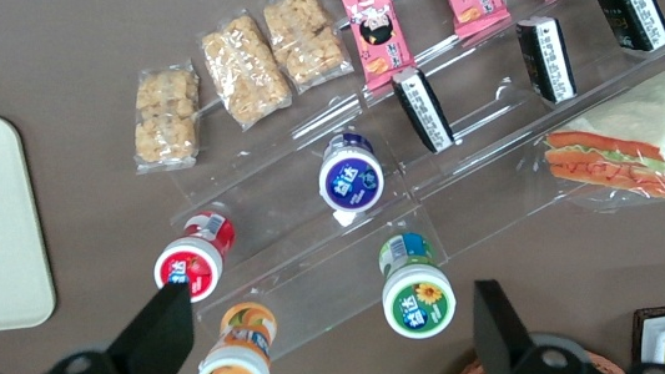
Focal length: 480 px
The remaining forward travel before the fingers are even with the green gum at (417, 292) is 197 mm.
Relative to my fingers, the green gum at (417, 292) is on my right.
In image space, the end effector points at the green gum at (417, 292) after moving down.
